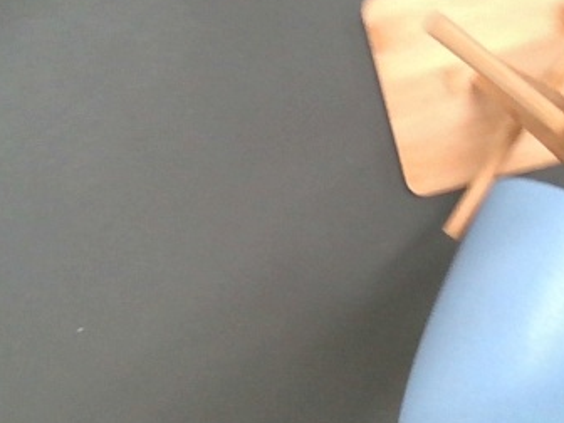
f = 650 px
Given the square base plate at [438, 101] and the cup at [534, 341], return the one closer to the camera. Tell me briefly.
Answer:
Should be the cup.
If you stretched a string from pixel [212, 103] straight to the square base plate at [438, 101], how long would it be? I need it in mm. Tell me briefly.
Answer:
179mm
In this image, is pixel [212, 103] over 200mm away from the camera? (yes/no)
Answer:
yes
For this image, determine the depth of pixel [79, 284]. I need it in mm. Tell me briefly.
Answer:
Somewhere near 596mm.
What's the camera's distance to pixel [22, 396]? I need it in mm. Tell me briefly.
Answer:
It's about 641mm away.
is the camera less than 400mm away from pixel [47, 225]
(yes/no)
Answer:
no
